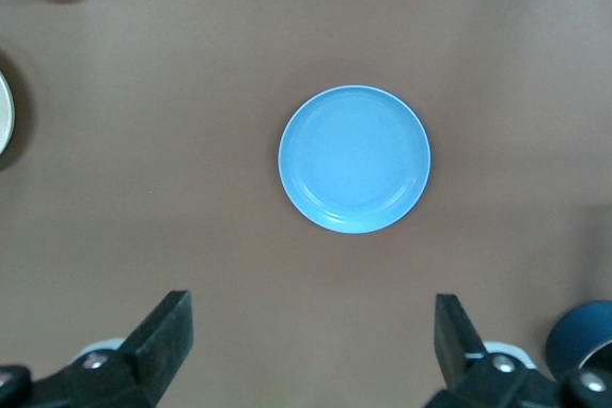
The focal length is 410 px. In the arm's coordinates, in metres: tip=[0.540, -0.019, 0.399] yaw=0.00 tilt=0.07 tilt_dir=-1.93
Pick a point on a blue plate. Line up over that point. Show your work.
Blue plate: at (355, 146)
Going straight down, the gripper lands at: (340, 145)
Gap right in the image ≈ 0.020 m
Gap up in the image ≈ -0.002 m
Image right, in the arm's axes = (cos(yaw), sin(yaw)) = (cos(0.00), sin(0.00)) = (1.000, 0.000)
Image up, in the arm's axes = (-sin(yaw), cos(yaw)) = (0.000, 1.000)
Move = gap right * image right + gap up * image up = 0.020 * (1.000, 0.000) + (-0.002) * (0.000, 1.000) = (0.020, -0.002) m
Goal = tip + move = (0.540, -0.019) + (0.020, -0.002) = (0.560, -0.021) m
Distance to move = sqrt(0.020^2 + (-0.002)^2) = 0.02010 m
Lined up already (within 0.02 m)? 0.02010 >= 0.02, so no
